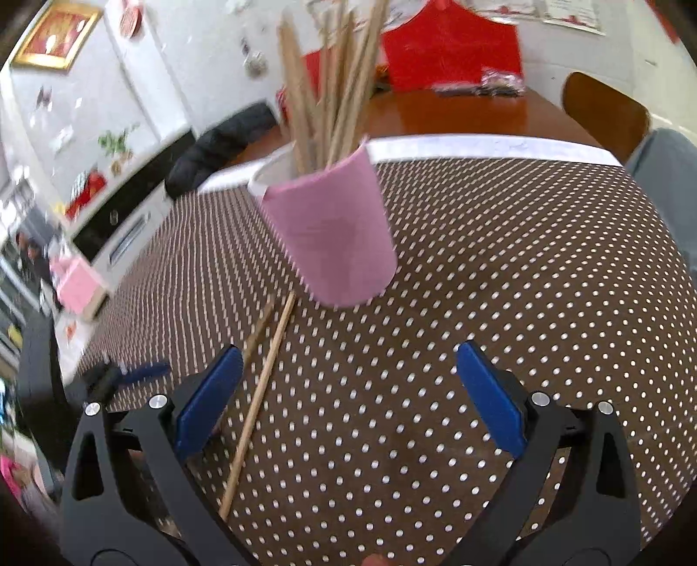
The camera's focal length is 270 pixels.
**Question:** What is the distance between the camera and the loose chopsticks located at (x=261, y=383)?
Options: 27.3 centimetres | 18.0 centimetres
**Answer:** 18.0 centimetres

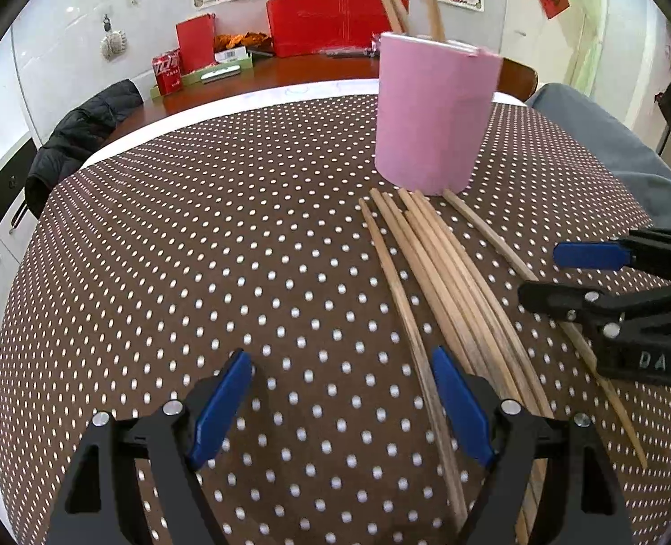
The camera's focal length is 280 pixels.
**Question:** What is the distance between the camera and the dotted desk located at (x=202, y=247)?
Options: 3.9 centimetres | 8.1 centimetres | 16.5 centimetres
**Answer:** 16.5 centimetres

